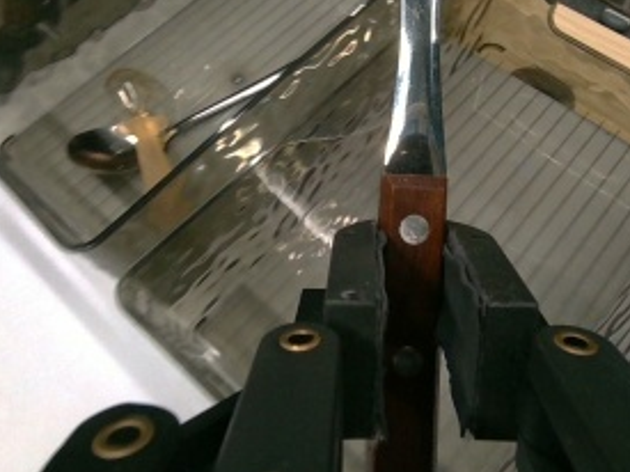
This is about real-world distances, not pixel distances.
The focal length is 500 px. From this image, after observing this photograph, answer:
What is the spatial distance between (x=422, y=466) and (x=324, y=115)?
0.534 ft

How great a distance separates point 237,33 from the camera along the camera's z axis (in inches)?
12.90

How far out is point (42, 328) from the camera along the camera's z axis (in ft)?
0.86

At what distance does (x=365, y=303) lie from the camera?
0.07 m

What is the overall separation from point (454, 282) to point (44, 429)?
23.0cm

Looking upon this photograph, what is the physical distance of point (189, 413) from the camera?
23.7 centimetres

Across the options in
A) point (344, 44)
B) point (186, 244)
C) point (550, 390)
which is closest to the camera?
point (550, 390)

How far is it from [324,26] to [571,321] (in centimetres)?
23.3

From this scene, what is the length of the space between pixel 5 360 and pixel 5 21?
0.18 meters

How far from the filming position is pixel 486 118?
0.932 feet

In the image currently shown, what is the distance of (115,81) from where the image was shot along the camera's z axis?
11.88 inches

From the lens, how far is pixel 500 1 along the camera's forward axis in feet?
0.90

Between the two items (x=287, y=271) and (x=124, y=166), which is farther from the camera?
(x=124, y=166)

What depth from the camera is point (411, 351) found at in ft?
0.30

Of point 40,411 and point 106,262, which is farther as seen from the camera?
point 40,411

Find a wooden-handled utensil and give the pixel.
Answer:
(413,122)

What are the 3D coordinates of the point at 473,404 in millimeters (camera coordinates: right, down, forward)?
(24, 26, 74)

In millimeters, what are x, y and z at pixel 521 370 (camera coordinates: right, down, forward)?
(31, 20, 72)
